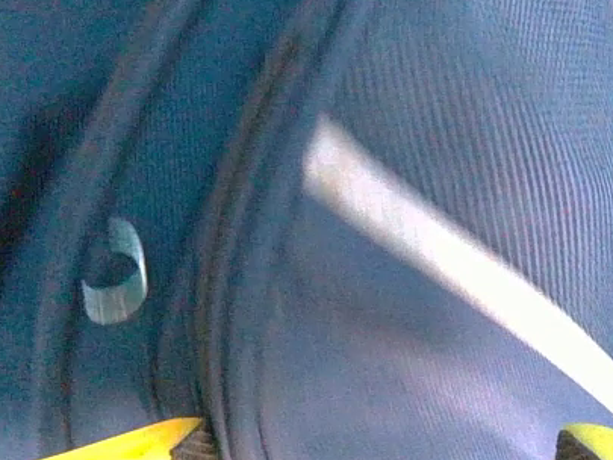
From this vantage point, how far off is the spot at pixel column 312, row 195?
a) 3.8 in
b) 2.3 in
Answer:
a)
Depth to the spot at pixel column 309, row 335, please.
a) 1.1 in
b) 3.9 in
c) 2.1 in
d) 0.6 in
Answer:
b)
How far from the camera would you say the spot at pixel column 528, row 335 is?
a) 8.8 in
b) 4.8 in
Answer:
b)
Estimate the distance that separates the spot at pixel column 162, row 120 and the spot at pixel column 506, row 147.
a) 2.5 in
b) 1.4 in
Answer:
a)
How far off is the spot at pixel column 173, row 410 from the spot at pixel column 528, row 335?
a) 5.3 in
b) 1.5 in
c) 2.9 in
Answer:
c)
